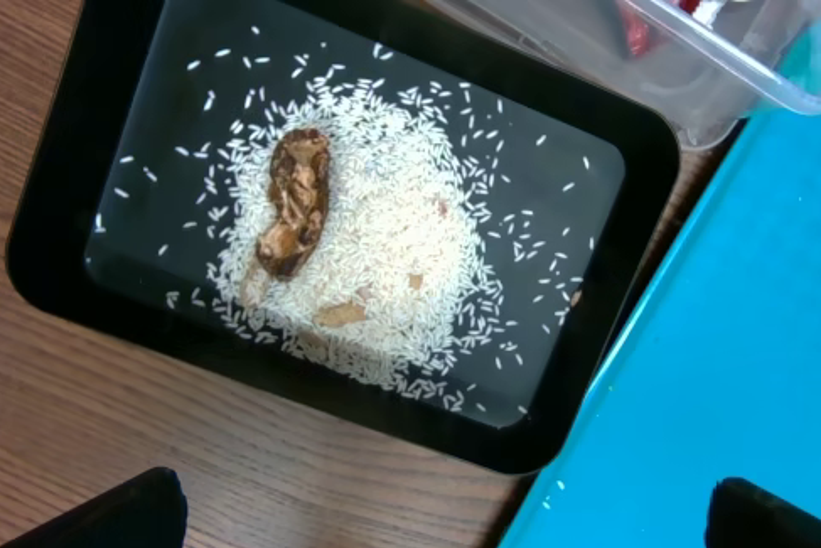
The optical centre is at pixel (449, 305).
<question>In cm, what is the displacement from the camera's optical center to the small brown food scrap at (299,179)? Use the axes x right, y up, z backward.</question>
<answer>[-6.9, 5.8, -25.5]</answer>
